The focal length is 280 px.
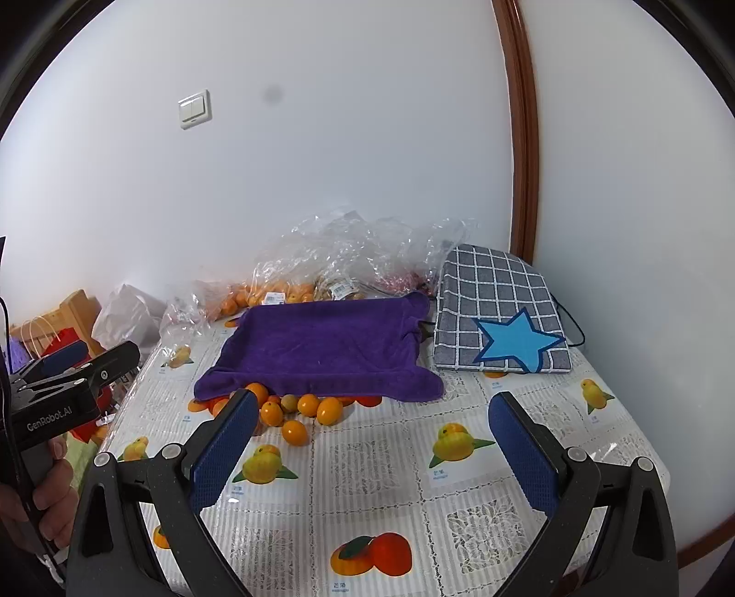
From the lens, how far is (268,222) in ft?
2.105

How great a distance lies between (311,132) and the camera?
1.773ft

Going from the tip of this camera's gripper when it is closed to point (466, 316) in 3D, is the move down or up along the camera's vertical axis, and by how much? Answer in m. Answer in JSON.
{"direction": "up", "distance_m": 0.029}

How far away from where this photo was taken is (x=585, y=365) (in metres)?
0.390

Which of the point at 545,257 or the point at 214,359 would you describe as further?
the point at 545,257

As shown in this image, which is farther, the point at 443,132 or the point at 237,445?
the point at 443,132

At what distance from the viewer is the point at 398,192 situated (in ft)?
2.096

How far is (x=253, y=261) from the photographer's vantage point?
0.686m

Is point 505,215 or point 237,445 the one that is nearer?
point 237,445

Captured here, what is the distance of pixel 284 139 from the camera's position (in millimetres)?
540

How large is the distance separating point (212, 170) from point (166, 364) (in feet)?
1.533

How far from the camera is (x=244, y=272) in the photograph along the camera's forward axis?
701mm

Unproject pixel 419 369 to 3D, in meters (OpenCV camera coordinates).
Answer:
(0.065, 0.080, 0.387)

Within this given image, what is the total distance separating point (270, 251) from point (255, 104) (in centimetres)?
37.0

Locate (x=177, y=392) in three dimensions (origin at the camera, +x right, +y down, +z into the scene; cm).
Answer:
(-36.1, 14.8, 41.6)

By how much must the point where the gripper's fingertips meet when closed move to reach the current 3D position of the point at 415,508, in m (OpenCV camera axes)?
(0.045, 0.178, 0.123)

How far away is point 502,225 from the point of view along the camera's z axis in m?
0.702

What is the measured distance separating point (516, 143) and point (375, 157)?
14.61 inches

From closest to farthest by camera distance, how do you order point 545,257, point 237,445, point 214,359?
point 237,445, point 214,359, point 545,257

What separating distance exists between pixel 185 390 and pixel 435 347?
0.453 m

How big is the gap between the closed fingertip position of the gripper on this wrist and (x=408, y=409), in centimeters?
27.0

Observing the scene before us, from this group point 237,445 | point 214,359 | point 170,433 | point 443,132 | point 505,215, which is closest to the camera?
point 237,445

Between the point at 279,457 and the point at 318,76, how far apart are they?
737mm

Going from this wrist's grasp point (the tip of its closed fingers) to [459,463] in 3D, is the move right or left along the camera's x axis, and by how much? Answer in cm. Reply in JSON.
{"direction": "right", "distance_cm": 10.2}

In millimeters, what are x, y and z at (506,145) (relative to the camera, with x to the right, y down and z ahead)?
(345, -433, 582)

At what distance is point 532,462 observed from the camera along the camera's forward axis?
71 millimetres

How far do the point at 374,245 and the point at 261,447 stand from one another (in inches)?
17.47
